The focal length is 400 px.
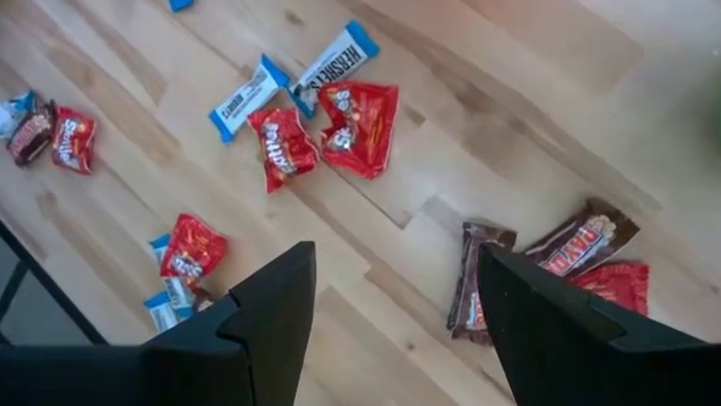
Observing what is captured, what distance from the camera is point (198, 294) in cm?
41.5

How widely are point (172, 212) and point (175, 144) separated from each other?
7.3 centimetres

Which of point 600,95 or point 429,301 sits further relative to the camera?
point 429,301

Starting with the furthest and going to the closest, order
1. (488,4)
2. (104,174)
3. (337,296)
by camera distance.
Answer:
(104,174), (337,296), (488,4)

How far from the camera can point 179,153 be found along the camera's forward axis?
422mm

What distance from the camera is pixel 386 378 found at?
37.1 cm

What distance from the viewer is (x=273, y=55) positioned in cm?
37.0

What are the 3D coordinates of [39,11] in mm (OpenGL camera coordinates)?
(-376, 224, -466)

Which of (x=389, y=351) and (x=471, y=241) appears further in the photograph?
(x=389, y=351)

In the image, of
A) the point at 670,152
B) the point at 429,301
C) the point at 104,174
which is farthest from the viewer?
the point at 104,174

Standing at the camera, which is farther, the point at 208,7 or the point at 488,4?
the point at 208,7

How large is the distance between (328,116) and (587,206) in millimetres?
223

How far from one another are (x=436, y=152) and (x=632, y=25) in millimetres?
163

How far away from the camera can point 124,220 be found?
1.513 ft

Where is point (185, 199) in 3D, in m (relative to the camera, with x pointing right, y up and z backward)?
(-0.187, 0.003, -0.426)

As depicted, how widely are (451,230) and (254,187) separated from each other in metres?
0.19

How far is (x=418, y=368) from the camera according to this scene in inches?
14.14

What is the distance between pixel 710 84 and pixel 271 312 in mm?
331

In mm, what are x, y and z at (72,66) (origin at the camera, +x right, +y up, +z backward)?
(-332, 157, -459)

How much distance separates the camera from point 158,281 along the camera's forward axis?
1.493 ft

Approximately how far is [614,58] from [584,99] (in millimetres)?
33

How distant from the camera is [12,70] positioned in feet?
1.62

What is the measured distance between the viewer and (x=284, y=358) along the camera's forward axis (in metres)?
0.08
